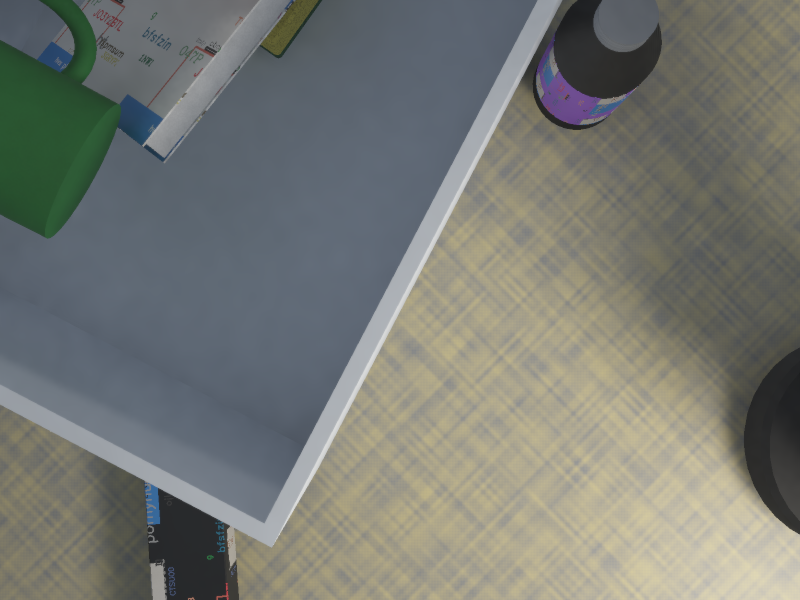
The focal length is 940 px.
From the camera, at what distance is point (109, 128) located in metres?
0.442

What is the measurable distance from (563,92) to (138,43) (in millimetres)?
236

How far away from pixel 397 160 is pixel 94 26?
0.643ft

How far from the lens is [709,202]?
60.0 centimetres

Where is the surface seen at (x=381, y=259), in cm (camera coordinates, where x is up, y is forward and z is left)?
(2.6, 59.6, 1.2)

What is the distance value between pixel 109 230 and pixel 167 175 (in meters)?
0.051

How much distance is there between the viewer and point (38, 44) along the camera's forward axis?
0.601m

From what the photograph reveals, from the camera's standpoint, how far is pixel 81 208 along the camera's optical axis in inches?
23.53

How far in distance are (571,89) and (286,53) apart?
0.190 meters

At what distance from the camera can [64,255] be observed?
59.7 cm

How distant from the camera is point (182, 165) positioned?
1.963 ft

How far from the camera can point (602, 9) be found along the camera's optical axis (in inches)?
18.27

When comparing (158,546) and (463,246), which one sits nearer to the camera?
(158,546)

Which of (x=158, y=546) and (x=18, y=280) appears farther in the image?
(x=18, y=280)

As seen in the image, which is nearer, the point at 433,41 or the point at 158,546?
the point at 158,546

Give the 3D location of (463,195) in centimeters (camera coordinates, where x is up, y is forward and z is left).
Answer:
(6.7, 60.1, -4.1)

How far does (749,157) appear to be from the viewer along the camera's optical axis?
60.1 cm

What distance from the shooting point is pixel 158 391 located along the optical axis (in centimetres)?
52.8

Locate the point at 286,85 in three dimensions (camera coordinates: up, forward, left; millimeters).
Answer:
(137, 600, 73)

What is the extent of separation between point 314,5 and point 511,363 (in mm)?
259

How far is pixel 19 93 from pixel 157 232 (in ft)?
0.665
